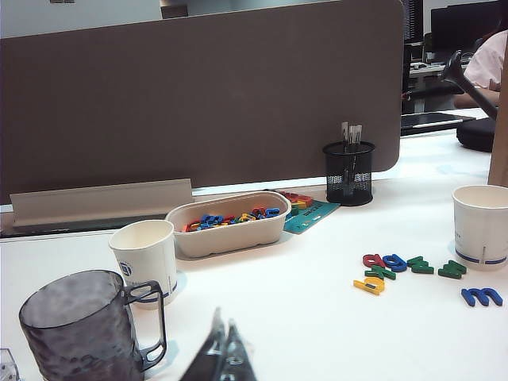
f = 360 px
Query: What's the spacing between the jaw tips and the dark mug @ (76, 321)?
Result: 20.9 centimeters
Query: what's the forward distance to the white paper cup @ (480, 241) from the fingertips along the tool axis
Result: 26.6 centimeters
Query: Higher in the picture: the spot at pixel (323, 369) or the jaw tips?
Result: The jaw tips
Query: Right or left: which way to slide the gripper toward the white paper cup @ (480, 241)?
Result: Right
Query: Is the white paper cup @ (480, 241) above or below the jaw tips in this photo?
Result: Above
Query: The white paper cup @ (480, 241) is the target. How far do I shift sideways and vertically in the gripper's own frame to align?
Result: 25.8 centimeters right, 18.7 centimeters down
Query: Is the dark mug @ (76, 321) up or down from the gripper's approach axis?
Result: Down
